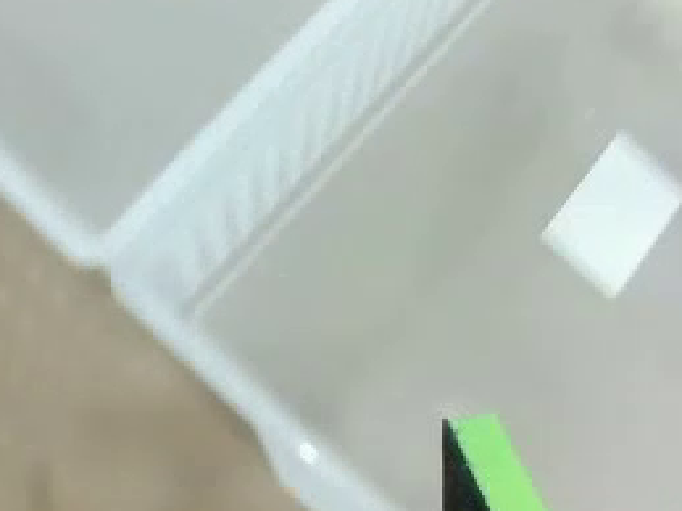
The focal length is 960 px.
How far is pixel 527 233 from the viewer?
339 mm

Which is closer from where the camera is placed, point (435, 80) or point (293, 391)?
point (293, 391)

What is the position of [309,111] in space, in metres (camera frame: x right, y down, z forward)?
(-0.009, -0.044, 0.294)

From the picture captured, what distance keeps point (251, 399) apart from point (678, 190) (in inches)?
7.67

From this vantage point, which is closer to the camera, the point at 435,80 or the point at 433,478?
the point at 433,478

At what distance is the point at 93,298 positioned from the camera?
31.7 centimetres

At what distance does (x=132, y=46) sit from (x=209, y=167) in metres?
0.100

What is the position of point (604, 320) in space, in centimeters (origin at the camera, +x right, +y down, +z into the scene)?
(9.5, 2.3, 33.6)

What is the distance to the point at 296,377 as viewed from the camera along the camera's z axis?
316 millimetres

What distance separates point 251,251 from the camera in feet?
1.063

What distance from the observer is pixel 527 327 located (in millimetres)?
331

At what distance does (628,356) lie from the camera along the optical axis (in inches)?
13.16

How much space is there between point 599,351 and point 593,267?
3.0 cm

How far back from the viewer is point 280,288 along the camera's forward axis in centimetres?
32.3

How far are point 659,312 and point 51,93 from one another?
9.23 inches

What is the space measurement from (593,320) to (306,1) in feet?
0.512

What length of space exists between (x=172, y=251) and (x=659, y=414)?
184 millimetres

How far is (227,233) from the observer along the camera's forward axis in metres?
0.303

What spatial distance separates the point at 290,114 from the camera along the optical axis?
0.929ft

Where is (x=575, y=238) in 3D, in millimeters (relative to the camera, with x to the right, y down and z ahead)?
(85, -6, 341)
